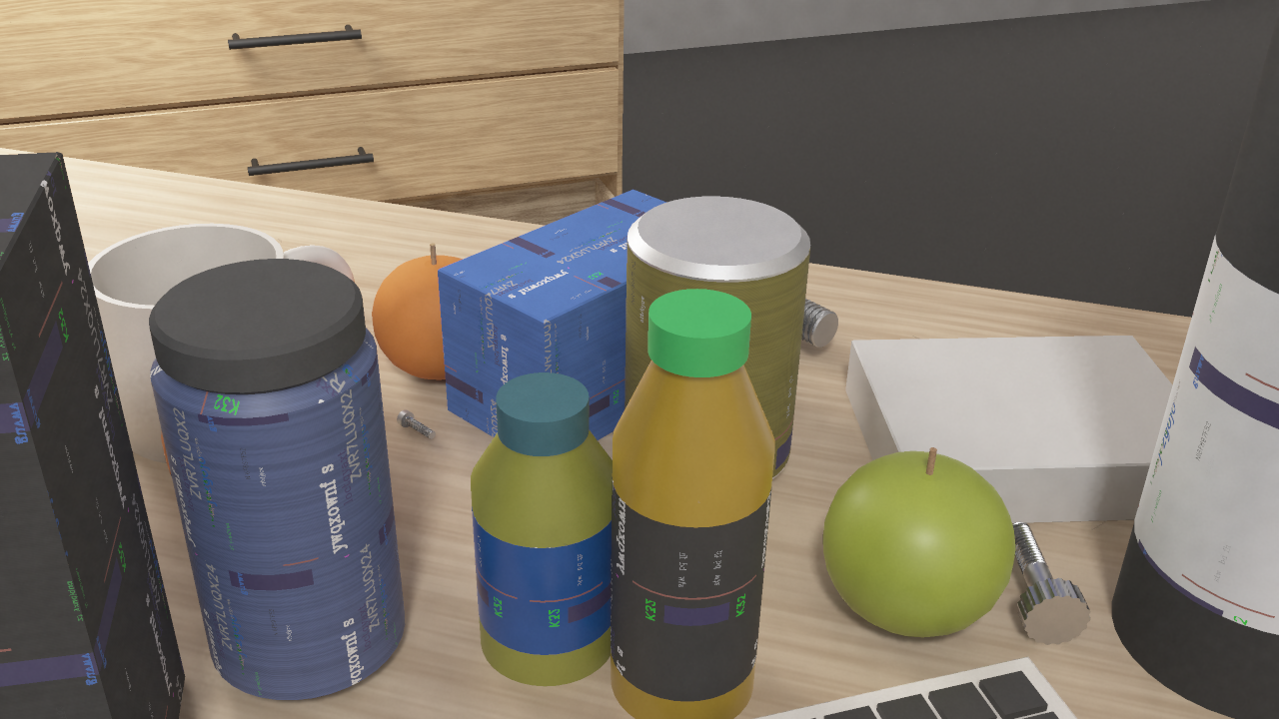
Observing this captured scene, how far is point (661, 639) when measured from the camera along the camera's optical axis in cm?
39.6

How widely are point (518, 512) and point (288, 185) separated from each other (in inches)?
47.89

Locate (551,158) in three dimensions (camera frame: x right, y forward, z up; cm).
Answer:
(-11.6, 162.2, 26.3)

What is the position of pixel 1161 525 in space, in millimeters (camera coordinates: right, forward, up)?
(179, 425, -57)

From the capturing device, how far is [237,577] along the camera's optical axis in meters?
0.391

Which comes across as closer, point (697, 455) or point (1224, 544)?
point (697, 455)

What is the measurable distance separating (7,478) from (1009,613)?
1.135 feet

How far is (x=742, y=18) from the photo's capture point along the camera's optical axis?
3207 millimetres

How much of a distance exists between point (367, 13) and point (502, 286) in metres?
1.026

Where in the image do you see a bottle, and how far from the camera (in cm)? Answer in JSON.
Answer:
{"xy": [689, 516], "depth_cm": 36.9}

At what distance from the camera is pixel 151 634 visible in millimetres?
387

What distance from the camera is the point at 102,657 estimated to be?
0.329 m

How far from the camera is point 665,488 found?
0.365m

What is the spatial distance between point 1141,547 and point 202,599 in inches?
12.79

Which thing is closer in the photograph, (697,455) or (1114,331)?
(697,455)

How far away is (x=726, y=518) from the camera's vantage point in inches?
14.62

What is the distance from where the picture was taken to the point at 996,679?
0.416 m

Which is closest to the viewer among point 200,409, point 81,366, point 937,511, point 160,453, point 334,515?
point 81,366
